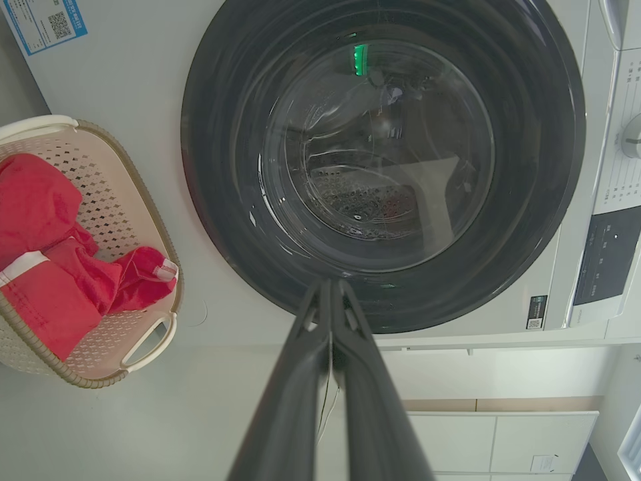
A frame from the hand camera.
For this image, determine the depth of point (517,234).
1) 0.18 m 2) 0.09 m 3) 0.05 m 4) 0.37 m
4
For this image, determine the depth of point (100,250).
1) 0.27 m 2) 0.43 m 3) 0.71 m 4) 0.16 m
2
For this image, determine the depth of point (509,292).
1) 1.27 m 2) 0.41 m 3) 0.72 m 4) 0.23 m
2
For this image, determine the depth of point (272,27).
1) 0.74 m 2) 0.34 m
2
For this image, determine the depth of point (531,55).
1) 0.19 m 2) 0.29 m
2
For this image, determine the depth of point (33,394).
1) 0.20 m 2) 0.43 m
2
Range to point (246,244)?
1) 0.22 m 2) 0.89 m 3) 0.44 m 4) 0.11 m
3
